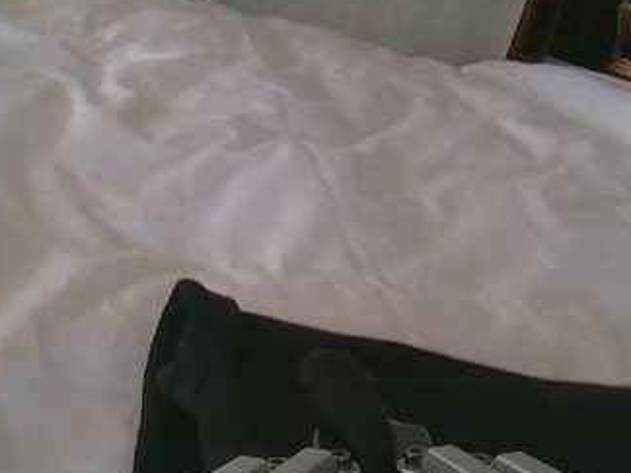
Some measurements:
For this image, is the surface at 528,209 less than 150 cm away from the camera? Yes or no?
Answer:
Yes.
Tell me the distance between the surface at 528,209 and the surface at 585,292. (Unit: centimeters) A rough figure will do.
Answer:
14 cm.
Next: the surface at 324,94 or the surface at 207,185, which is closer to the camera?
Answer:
The surface at 207,185.
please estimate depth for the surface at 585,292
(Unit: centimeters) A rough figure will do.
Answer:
59 cm.
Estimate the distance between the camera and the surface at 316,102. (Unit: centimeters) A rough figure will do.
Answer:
88 cm.
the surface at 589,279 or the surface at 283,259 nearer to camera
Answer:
The surface at 283,259.
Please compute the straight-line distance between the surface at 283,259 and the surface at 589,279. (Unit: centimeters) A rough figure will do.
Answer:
27 cm.
